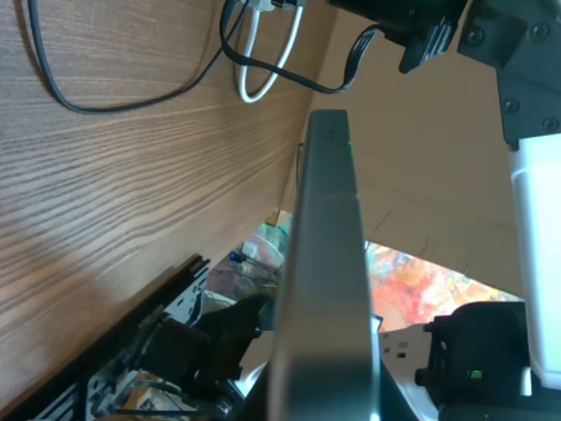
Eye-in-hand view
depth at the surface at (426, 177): 84 cm
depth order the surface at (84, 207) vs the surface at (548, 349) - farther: the surface at (84, 207)
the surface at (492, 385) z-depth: 26 cm
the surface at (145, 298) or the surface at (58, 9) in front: the surface at (58, 9)
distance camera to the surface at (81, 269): 37 cm
